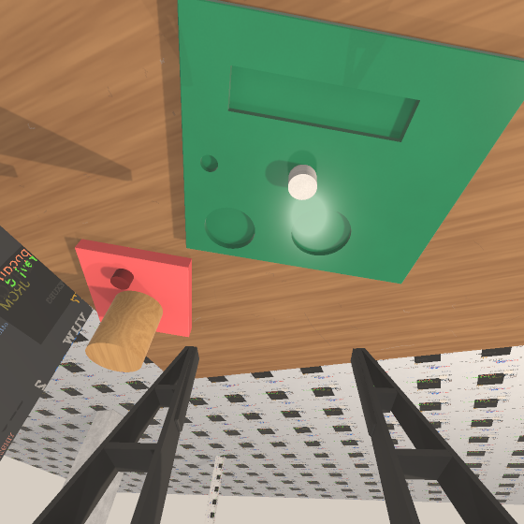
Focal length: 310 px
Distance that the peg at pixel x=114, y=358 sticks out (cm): 5.2
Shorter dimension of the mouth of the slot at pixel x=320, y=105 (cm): 2.1
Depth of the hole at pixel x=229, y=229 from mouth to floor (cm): 0.5
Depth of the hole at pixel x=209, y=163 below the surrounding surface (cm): 0.4
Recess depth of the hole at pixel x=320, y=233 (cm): 0.4
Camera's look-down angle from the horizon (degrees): 47
